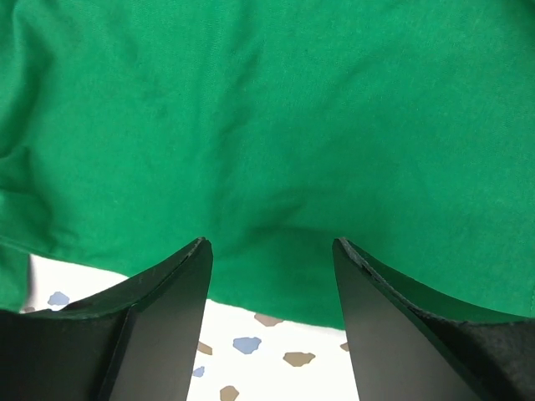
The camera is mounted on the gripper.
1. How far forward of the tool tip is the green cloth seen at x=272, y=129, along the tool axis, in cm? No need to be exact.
About 5 centimeters.
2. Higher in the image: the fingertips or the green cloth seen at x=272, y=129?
The green cloth seen at x=272, y=129.
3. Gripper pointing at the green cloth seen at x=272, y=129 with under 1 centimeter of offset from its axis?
Nope.
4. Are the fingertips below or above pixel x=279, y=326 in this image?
Above.
